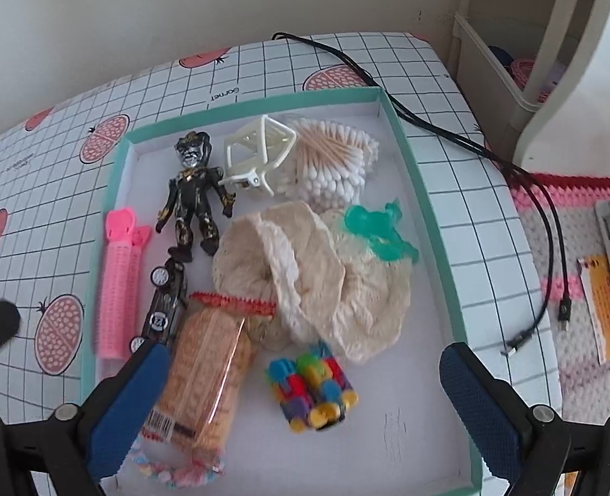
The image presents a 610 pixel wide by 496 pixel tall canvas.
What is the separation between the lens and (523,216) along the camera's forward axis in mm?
216

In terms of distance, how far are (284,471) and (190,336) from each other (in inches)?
3.75

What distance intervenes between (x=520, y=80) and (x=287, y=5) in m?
0.32

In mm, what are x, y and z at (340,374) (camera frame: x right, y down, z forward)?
(18, 64, 158)

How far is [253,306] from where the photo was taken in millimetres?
174

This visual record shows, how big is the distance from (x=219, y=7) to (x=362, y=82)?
24.6cm

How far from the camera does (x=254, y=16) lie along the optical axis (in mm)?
366

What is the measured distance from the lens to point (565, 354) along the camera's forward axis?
171mm

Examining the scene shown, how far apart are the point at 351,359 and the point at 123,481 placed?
17.9 cm

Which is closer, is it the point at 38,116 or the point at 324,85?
the point at 324,85

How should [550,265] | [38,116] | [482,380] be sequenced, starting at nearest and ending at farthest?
[482,380], [550,265], [38,116]

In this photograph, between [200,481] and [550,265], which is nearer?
[200,481]

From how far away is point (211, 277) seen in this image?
0.685ft

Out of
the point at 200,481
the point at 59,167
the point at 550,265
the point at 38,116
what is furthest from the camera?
the point at 38,116

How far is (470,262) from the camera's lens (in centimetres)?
20.3

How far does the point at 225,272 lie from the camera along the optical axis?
7.75 inches

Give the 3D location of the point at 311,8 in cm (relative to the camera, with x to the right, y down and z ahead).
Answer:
(1.0, -32.7, 36.1)

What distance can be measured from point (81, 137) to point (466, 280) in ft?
1.37

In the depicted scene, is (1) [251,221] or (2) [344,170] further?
(2) [344,170]

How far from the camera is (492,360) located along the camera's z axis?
0.571ft

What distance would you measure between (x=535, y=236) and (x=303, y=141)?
192 millimetres

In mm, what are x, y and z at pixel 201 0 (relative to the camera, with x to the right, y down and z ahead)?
(-140, -335, 333)

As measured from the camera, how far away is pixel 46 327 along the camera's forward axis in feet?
0.68
